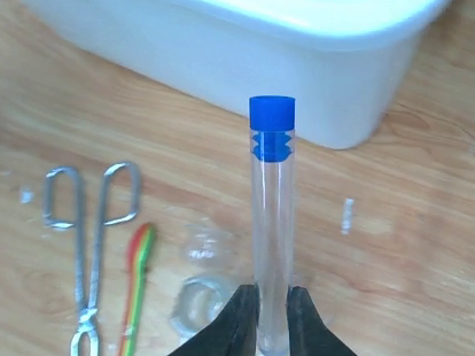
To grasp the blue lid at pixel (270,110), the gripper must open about 1.2 cm.
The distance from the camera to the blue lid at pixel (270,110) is 11.9 cm.
